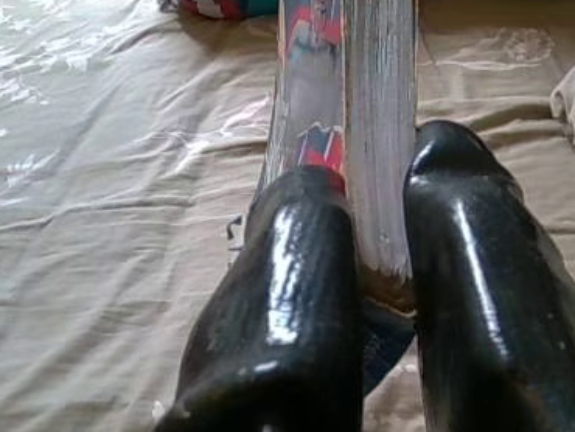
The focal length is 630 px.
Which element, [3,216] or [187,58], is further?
[187,58]

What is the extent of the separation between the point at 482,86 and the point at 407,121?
65.9cm

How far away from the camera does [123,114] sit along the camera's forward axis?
0.782 meters

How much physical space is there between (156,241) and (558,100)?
0.425 metres

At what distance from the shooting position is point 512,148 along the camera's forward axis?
620 mm

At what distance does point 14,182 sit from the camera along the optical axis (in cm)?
72.1

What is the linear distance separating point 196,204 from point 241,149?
0.291 ft

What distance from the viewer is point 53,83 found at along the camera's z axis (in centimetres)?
85.8

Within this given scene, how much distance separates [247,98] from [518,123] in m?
0.316

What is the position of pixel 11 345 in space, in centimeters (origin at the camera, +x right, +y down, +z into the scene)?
(-23.4, 11.2, 54.9)

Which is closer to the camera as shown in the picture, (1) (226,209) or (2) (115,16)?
(1) (226,209)

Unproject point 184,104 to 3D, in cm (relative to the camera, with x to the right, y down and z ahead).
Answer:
(-12.3, -13.2, 77.6)

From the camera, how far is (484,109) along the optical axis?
66.4 cm

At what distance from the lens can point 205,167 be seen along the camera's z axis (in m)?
0.687

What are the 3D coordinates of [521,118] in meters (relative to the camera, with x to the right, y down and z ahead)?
(0.247, -0.104, 0.644)

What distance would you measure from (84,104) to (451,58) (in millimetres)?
453

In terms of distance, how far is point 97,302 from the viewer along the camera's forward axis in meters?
0.570

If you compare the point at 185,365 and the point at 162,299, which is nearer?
the point at 185,365

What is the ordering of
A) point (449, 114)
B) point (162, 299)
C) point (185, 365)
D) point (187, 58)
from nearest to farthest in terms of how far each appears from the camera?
point (185, 365) < point (162, 299) < point (449, 114) < point (187, 58)

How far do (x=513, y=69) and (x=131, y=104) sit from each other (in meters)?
0.459

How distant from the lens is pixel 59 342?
54.2 cm

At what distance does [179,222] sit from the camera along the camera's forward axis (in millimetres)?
631

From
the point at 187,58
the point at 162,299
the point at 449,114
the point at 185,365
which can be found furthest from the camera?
the point at 187,58
